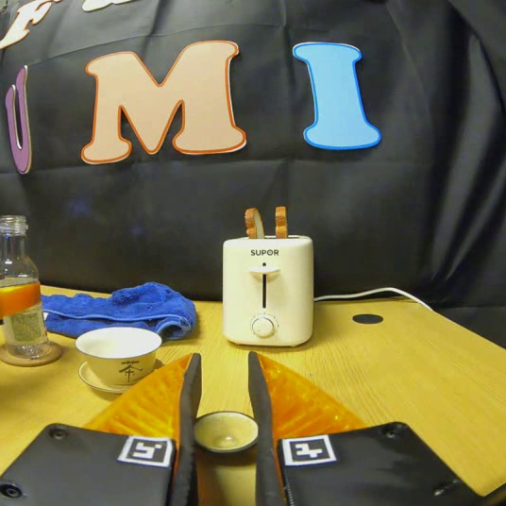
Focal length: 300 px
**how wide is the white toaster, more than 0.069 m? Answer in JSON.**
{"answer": true}

